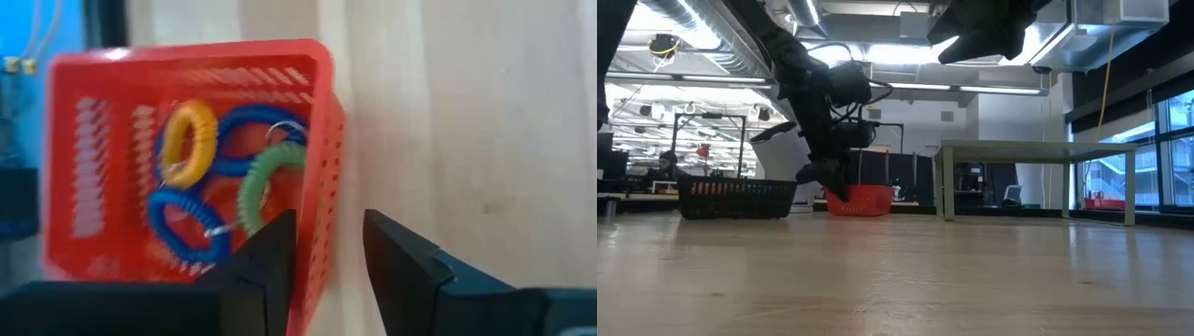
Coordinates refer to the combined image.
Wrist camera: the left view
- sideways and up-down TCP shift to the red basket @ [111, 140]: left 120 millimetres; up 13 millimetres
